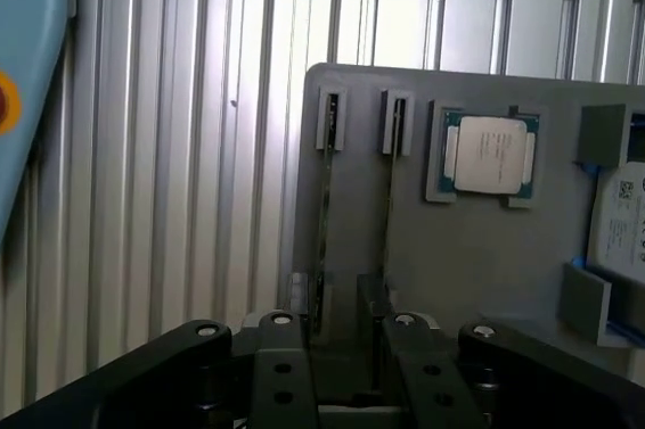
(1) Say the depth of the square processor. (in millimetres)
Solution: about 248 millimetres
(2) How wide does the hand have to open to take the square processor? (in millimetres)
Solution: about 52 millimetres
